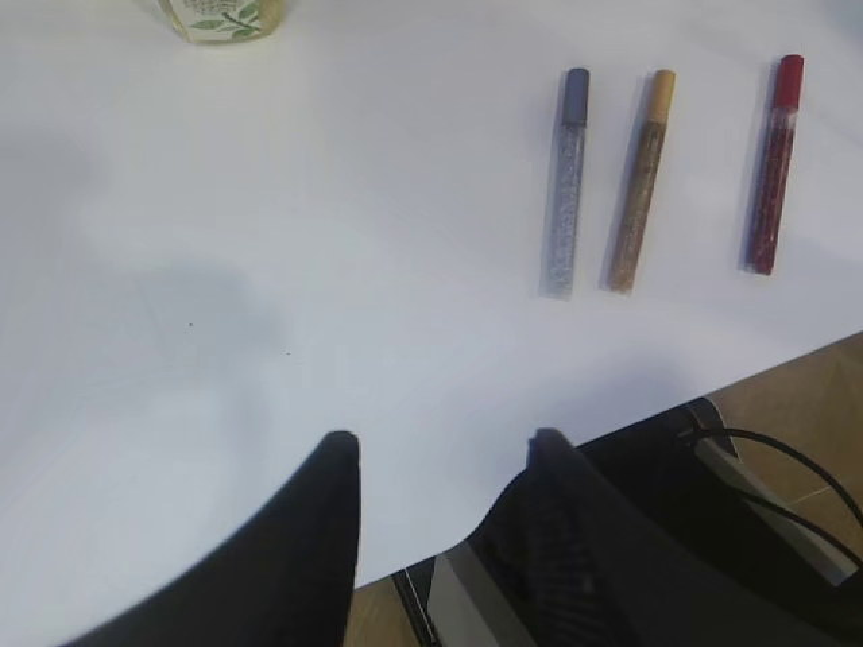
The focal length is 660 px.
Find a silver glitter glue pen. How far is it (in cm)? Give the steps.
Pixel: (558, 262)
Edge pixels: (556, 297), (576, 68)
Span in pixels = √((576 − 556)² + (297 − 68)²) = 230 px
True span ≈ 12.9 cm
Depth = focal length × true span ÷ span in pixels = 660 × 12.9 ÷ 230 = 37.0 cm
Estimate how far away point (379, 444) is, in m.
0.358
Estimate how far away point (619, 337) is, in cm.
37.6
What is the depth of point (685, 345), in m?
0.380
